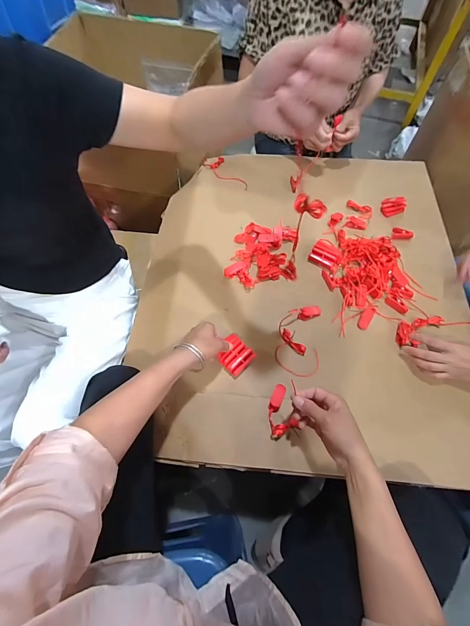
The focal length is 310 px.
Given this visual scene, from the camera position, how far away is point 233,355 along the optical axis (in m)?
0.589

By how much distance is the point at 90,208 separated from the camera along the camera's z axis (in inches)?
24.06

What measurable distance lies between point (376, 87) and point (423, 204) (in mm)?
380

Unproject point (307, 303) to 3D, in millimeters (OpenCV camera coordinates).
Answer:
(159, -21, 683)

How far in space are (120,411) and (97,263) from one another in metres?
0.407

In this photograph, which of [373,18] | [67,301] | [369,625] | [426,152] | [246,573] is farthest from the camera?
[426,152]

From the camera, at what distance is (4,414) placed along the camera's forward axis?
1.816 ft

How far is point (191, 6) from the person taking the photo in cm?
188.2

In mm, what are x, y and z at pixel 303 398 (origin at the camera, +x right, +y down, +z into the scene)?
(105, 130, 471)

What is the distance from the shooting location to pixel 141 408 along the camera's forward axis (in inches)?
16.33

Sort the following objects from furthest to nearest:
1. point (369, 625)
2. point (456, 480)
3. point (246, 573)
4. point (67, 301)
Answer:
point (67, 301)
point (456, 480)
point (246, 573)
point (369, 625)

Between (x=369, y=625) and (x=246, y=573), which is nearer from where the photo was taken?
(x=369, y=625)

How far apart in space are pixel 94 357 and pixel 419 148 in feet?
3.632

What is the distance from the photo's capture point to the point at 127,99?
43.5cm

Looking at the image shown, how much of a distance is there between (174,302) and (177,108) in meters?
0.363

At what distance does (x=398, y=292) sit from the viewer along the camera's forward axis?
0.668m

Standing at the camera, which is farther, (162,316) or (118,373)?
(162,316)

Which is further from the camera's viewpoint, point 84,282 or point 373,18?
point 373,18

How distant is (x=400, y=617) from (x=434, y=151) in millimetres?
1036

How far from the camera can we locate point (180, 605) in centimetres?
30.5

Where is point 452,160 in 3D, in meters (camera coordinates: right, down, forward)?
(0.592, -0.417, 0.843)

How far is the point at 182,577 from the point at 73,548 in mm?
270

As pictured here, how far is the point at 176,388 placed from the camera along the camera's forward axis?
22.80 inches
